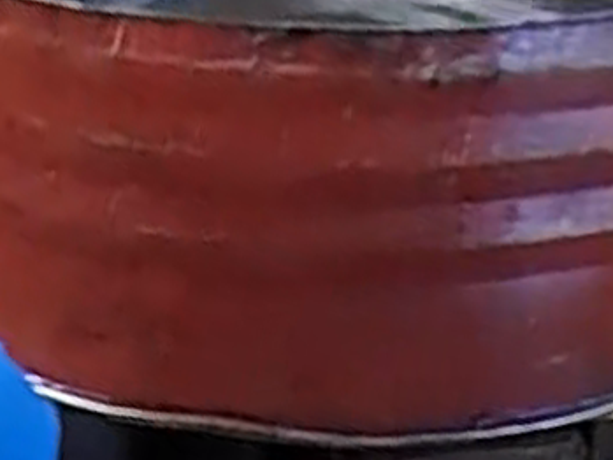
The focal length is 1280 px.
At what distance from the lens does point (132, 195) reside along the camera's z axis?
54.5cm

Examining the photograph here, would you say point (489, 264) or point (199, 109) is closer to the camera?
point (199, 109)

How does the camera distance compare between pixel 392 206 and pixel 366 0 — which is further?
pixel 366 0

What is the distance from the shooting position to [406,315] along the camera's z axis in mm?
582

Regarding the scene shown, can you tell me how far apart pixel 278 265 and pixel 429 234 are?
0.220ft

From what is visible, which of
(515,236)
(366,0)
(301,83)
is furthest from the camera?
(366,0)

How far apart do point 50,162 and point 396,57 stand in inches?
6.30

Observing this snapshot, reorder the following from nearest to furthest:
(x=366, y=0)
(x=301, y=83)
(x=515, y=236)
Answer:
(x=301, y=83) → (x=515, y=236) → (x=366, y=0)

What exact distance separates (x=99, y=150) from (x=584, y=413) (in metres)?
0.259

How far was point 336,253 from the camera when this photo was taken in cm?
56.4

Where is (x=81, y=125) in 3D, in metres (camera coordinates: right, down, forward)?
(-0.094, -0.043, 0.543)

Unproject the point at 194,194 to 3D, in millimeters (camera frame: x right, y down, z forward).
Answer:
(-47, -15, 540)

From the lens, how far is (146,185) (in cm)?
54.1

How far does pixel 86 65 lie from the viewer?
1.740ft

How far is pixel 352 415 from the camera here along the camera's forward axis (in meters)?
0.591

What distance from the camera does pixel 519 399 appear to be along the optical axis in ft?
1.970

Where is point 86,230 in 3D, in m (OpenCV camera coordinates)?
(-0.096, 0.001, 0.564)

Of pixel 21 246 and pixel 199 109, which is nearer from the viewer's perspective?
pixel 199 109

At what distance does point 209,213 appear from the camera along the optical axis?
0.544m

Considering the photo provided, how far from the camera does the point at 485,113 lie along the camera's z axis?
51.9 centimetres

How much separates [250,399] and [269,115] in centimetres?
14.1

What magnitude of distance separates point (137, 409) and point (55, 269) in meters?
0.078

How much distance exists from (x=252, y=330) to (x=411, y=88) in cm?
14.2
